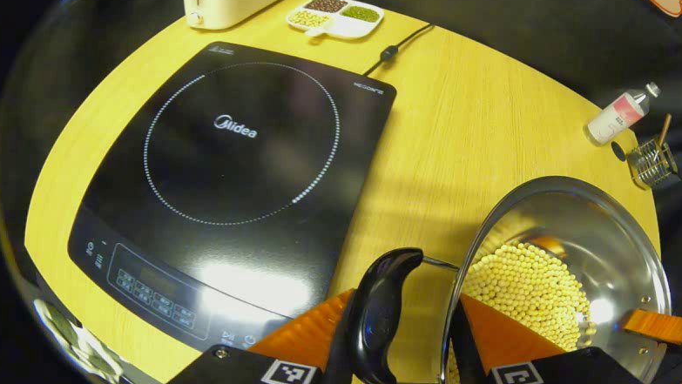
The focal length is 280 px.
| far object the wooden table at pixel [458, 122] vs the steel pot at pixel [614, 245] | The wooden table |
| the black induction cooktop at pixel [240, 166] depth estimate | 8.8 in |
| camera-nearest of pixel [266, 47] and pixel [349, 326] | Pixel [349, 326] |
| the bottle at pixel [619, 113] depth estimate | 10.4 in |
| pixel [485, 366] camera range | 2.6 in |
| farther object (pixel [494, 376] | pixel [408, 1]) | Pixel [408, 1] |
